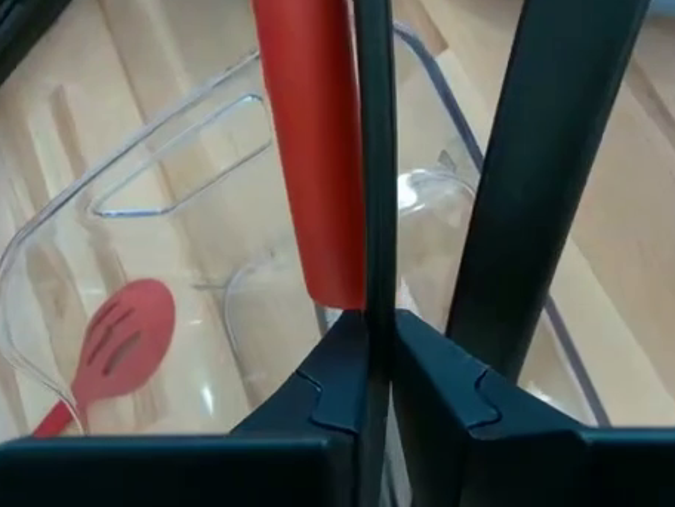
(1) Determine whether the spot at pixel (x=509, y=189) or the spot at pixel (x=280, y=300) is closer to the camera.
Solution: The spot at pixel (x=509, y=189)
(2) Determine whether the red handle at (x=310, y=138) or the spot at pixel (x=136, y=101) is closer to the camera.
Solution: The red handle at (x=310, y=138)
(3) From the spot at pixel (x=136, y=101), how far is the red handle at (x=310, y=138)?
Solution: 23.5 cm
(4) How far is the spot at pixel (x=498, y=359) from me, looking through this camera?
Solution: 10.8 cm
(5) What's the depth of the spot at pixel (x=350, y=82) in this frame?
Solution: 9.7 cm
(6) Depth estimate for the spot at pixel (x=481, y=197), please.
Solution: 10.1 cm
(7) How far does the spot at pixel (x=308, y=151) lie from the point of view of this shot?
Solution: 10.3 cm
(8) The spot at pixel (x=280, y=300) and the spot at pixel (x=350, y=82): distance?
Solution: 15.5 cm
